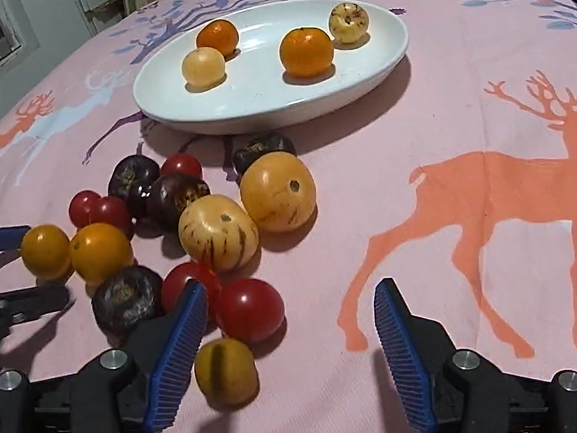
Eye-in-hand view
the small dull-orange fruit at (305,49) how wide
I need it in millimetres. That'd be about 45 mm.
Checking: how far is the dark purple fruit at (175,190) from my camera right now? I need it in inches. It's about 8.0 in away.
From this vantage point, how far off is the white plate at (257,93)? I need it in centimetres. The camera is 31.6 cm from the white plate at (257,93).
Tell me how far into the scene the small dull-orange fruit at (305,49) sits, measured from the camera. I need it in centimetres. That's 29.5 cm.
